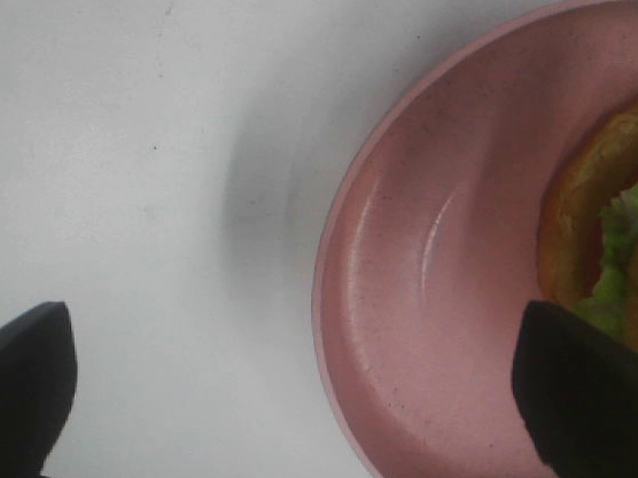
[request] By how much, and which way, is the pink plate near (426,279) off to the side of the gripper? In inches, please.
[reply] For the pink plate near (426,279): 2.0 in to the right.
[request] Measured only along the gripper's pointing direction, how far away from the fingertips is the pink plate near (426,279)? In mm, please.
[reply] 89 mm more.
